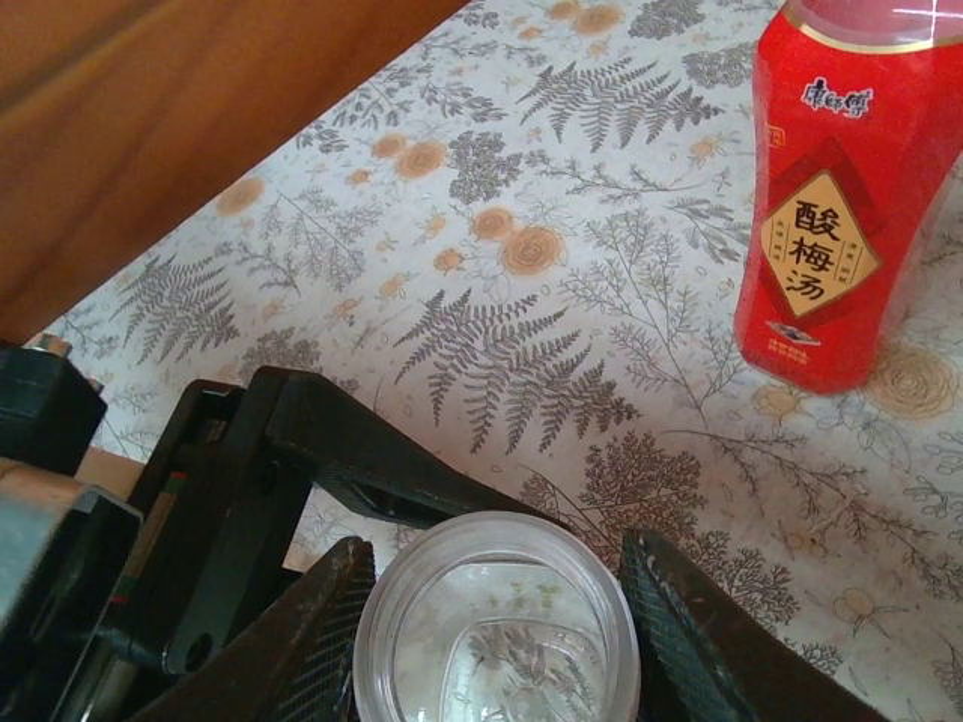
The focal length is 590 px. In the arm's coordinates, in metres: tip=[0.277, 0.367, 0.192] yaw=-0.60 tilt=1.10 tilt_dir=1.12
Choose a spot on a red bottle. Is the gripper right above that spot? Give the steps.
Red bottle: pixel (858, 89)
Spot straight below the gripper: (496, 562)
Error right in the picture ~ 0.096 m
Error up in the picture ~ 0.115 m
Picture right, in the arm's axes = (cos(yaw), sin(yaw)) = (cos(-0.60), sin(-0.60)) = (0.825, -0.565)
Picture up, in the arm's axes = (-sin(yaw), cos(yaw)) = (0.565, 0.825)
Move = error right * picture right + error up * picture up = 0.096 * (0.825, -0.565) + 0.115 * (0.565, 0.825) = (0.144, 0.041) m
Goal = tip + move = (0.277, 0.367) + (0.144, 0.041) = (0.421, 0.408) m
Length of the move = sqrt(0.144**2 + 0.041**2) = 0.150 m
Lined up (within 0.02 m)? 0.150 >= 0.02, so no
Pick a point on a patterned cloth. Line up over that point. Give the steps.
Patterned cloth: pixel (500, 241)
Spot straight below the gripper: (496, 562)
Error right in the picture ~ -0.043 m
Error up in the picture ~ 0.263 m
Picture right, in the arm's axes = (cos(yaw), sin(yaw)) = (cos(-0.60), sin(-0.60)) = (0.825, -0.565)
Picture up, in the arm's axes = (-sin(yaw), cos(yaw)) = (0.565, 0.825)
Move = error right * picture right + error up * picture up = -0.043 * (0.825, -0.565) + 0.263 * (0.565, 0.825) = (0.113, 0.241) m
Goal = tip + move = (0.277, 0.367) + (0.113, 0.241) = (0.390, 0.608) m
Length of the move = sqrt(0.113**2 + 0.241**2) = 0.266 m
Lined up already (within 0.02 m)? 0.266 >= 0.02, so no
